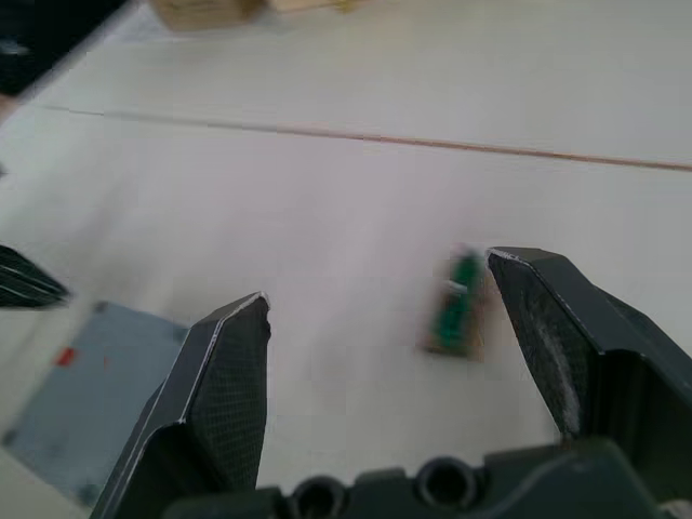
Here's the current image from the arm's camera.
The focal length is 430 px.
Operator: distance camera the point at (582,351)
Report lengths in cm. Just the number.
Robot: 6.3
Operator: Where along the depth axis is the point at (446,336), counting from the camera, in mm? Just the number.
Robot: 183
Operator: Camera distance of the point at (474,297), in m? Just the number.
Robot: 0.191
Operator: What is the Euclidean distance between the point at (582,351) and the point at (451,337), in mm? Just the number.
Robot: 122
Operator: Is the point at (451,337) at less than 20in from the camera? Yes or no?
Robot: yes
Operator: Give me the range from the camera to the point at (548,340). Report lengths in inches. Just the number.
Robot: 2.9
